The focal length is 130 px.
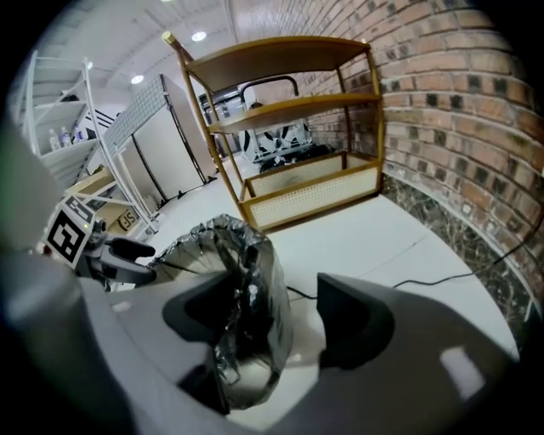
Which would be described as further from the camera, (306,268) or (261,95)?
(261,95)

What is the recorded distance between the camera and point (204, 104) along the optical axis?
3631mm

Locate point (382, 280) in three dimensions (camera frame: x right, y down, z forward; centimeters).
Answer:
(30.0, 19.1, 27.0)

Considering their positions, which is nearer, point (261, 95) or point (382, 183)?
point (382, 183)

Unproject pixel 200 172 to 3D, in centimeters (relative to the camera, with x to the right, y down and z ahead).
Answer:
(-107.8, -58.9, 166.9)

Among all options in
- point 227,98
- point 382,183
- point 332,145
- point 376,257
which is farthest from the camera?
point 227,98

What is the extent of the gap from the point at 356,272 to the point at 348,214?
27.1 cm

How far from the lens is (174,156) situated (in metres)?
1.483

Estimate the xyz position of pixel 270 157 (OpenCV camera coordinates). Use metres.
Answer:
(-0.035, -0.526, 1.170)

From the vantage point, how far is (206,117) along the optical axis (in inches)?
155.19

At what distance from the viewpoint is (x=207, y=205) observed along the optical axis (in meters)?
1.086

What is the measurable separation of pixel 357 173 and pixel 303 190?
241mm

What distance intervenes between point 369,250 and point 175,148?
88.45 inches

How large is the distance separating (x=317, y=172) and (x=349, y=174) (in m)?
0.289

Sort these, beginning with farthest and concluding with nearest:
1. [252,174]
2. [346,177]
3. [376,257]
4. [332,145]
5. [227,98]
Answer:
[227,98]
[252,174]
[332,145]
[346,177]
[376,257]

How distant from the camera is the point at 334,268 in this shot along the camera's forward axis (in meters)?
0.355

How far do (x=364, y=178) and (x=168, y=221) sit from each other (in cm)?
161.2

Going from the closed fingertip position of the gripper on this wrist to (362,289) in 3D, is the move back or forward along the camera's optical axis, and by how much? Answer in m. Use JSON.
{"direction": "back", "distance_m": 0.055}

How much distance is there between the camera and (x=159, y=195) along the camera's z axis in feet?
5.686

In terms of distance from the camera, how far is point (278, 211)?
0.500 m

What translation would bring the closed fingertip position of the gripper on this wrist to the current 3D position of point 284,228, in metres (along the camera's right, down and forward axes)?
(0.052, 0.017, 0.462)

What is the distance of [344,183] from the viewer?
47.5 centimetres

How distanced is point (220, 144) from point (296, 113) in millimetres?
4893

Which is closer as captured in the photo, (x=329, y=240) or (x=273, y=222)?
(x=329, y=240)

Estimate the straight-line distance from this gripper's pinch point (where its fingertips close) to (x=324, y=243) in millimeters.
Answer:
390

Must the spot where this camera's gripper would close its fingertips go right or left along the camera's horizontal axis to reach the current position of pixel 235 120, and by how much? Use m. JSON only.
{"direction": "left", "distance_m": 0.101}

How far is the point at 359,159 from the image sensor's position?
0.576 metres
